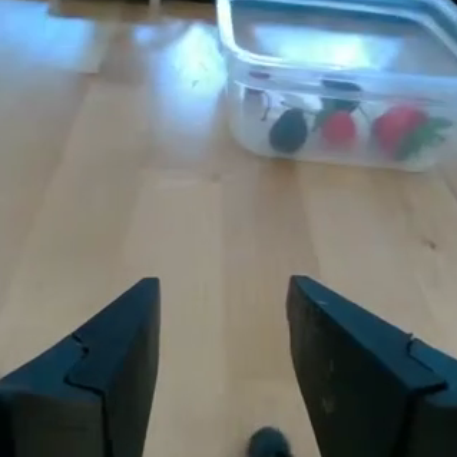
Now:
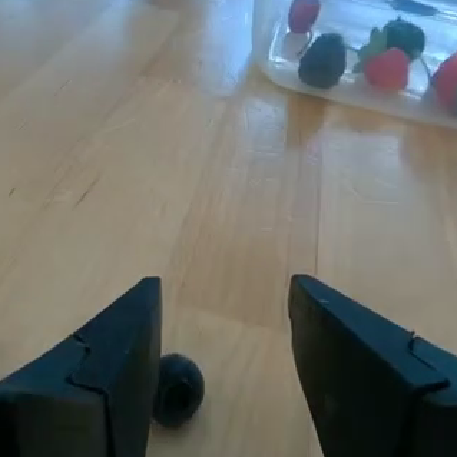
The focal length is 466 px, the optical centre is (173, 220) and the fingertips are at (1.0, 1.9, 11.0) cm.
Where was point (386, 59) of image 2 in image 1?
[338, 125]
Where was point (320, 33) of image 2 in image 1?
[283, 110]
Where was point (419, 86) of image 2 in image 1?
[366, 140]
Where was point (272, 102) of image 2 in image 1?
[252, 169]
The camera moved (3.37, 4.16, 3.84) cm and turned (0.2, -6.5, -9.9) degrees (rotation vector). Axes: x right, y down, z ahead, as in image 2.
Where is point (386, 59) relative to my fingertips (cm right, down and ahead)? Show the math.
Same point in image 1: (338, 125)
Lens distortion: small
With the camera's turn undone = (338, 125) rotated by (-0.2, 6.5, 9.9) degrees = (415, 158)
Parallax in y = 158 − 59 = 99 px
Pixels from centre = 158 − 220 = -62 px
Depth = (focal length × move down − pixels from centre × move ahead) / parallax = (466 × 4.16 − (-62) × 3.84) / 99 = (1938.56 − (-238.08)) / 99 = 2176.64 / 99 = 22.0 cm
Right of the camera = (x − centre x) × depth / focal length = (386 − 173) × 22.0 / 466 = 10.1 cm
Down from the camera = (y − centre y) × depth / focal length = (59 − 220) × 22.0 / 466 = -7.6 cm
From the fingertips = (right, down, depth) − fingertips = (10.1, -7.6, 22.0) − (1.0, 1.9, 11.0) = (9.1, -9.5, 11.0) cm
Between the fingers? no
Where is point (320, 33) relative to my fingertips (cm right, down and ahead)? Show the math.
Same point in image 1: (283, 110)
Lens distortion: small
With the camera's turn undone = (283, 110) rotated by (-0.2, 6.5, 9.9) degrees = (358, 134)
Parallax in y = 134 − 33 = 101 px
Pixels from centre = 134 − 220 = -86 px
Depth = (focal length × move down − pixels from centre × move ahead) / parallax = (466 × 4.16 − (-86) × 3.84) / 101 = (1938.56 − (-330.24)) / 101 = 2268.8 / 101 = 22.5 cm
Right of the camera = (x − centre x) × depth / focal length = (320 − 173) × 22.5 / 466 = 7.1 cm
Down from the camera = (y − centre y) × depth / focal length = (33 − 220) × 22.5 / 466 = -9.0 cm
From the fingertips = (right, down, depth) − fingertips = (7.1, -9.0, 22.5) − (1.0, 1.9, 11.0) = (6.1, -10.9, 11.5) cm
Between the fingers? no
